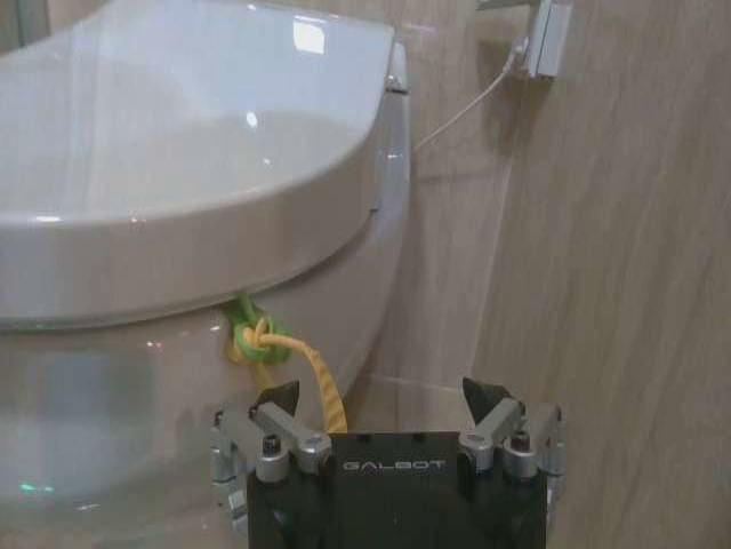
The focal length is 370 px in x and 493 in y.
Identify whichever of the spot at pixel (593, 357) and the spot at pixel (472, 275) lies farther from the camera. spot at pixel (472, 275)
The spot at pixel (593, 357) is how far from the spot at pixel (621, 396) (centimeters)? 6
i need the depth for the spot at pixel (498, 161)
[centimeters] 76
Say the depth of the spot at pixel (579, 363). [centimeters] 50
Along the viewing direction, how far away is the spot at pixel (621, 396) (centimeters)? 41
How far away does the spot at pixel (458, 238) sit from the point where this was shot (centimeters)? 79
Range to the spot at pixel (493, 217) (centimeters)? 78
